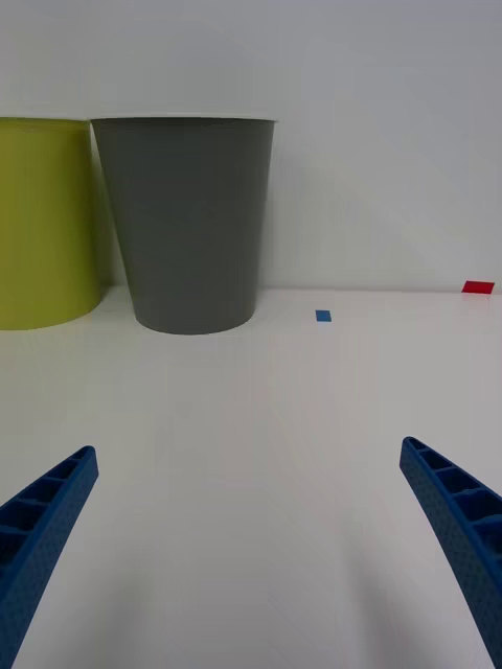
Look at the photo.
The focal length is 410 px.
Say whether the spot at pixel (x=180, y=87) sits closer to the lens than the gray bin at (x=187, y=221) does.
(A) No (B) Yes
(A)
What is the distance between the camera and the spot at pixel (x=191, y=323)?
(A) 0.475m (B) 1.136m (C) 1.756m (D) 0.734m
(A)
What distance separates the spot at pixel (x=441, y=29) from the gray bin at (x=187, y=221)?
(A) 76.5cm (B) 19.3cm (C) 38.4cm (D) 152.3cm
(C)
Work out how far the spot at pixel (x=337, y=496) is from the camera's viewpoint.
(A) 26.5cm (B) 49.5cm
(A)
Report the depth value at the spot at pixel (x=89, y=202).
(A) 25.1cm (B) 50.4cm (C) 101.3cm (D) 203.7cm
(B)
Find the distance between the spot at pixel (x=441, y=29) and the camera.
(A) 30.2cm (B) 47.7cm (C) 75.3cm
(B)
